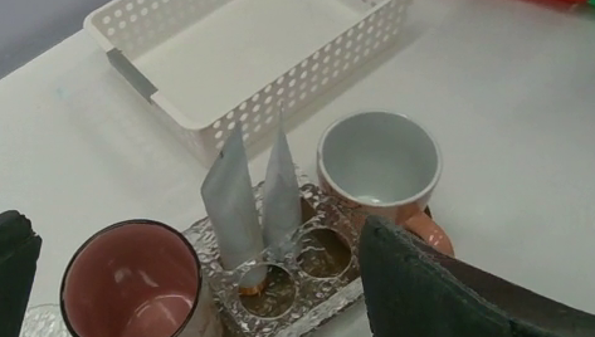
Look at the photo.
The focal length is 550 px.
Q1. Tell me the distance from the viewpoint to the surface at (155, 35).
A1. 0.616 m

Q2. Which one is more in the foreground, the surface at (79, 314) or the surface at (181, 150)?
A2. The surface at (79, 314)

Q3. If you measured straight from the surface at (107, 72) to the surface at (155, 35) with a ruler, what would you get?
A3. 0.070 m

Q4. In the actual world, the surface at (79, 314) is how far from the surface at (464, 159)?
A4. 0.372 m

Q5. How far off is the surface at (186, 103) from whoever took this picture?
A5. 0.578 m

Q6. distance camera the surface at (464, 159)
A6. 0.536 m

